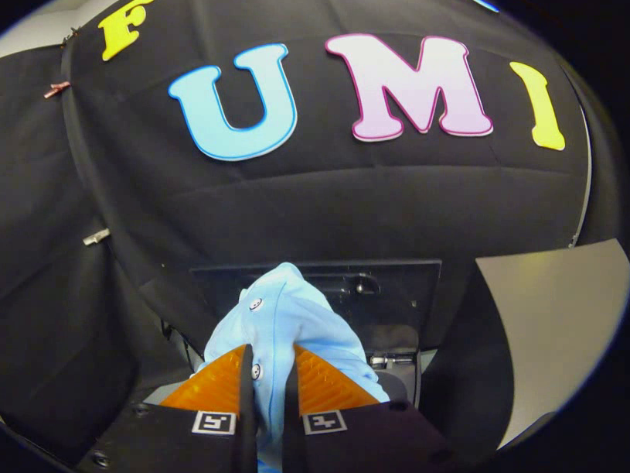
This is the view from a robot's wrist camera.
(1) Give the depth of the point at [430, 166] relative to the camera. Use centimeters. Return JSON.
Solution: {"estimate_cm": 53.6}
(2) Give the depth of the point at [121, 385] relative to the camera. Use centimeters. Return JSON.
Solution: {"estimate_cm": 67.9}
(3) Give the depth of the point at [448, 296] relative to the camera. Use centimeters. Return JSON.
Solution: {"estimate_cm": 71.7}
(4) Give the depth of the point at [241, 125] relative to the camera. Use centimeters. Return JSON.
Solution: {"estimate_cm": 53.5}
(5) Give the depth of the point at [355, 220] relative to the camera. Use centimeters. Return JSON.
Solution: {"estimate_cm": 63.4}
